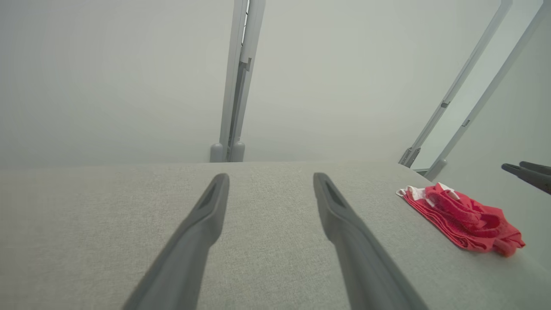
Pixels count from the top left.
Query: Distance of the garment at [462, 217] from the lens? Round it.
Result: approx. 33 cm
Query: Distance of the point at [317, 125] from the lens? Round it.
Result: approx. 79 cm
Query: Distance of the point at [329, 133] from the lens? Round it.
Result: approx. 83 cm
Query: Distance of the point at [54, 54] from the lens? Round it.
Result: approx. 40 cm
Query: Distance of the point at [268, 170] from the lens? Round it.
Result: approx. 38 cm
Query: Distance of the point at [468, 232] from the lens? Round it.
Result: approx. 34 cm
Query: Please report the distance between the lens and the point at [361, 20]. Round it.
Result: approx. 62 cm
Query: Need depth of the point at [239, 223] from the camera. Round it.
Result: approx. 26 cm
